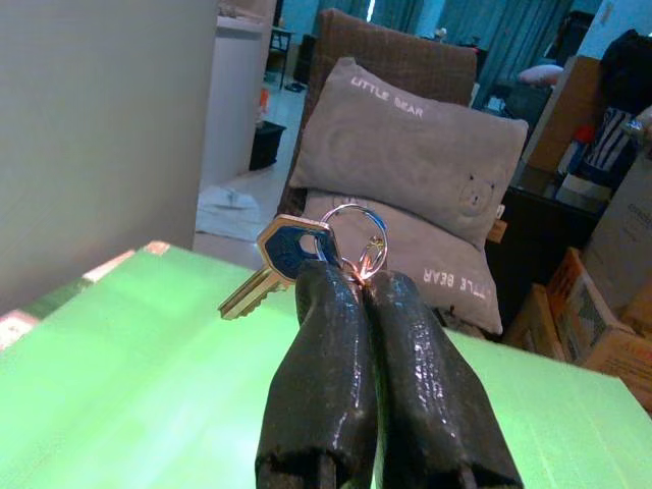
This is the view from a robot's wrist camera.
Operator: I need to know if the keys at (302, 254) is closer than 20 centimeters to the camera.
A. Yes
B. No
Robot: A. Yes
Operator: distance from camera to the spot at (337, 360)?
A. 6.5 centimeters
B. 9.2 centimeters
C. 13.1 centimeters
Robot: A. 6.5 centimeters
Operator: Work out how far the spot at (468, 205) is from the keys at (302, 254).
A. 35.6 centimeters
B. 113.6 centimeters
C. 77.2 centimeters
D. 52.4 centimeters
Robot: C. 77.2 centimeters
Operator: What's the distance from my viewpoint to the spot at (66, 149)?
A. 73.9 centimeters
B. 38.7 centimeters
Robot: B. 38.7 centimeters
Operator: How far is the spot at (21, 319) from me, looking through this camera?
A. 53.6 centimeters
B. 80.6 centimeters
C. 35.7 centimeters
D. 23.8 centimeters
Robot: C. 35.7 centimeters
Operator: Compute the depth of the spot at (340, 171) in camera coordinates.
A. 81.1 centimeters
B. 17.9 centimeters
C. 172.8 centimeters
D. 38.1 centimeters
Robot: A. 81.1 centimeters
Operator: Tell me the distance from the viewpoint to the spot at (496, 216).
A. 36.9 centimeters
B. 85.8 centimeters
C. 130.9 centimeters
D. 56.3 centimeters
Robot: B. 85.8 centimeters
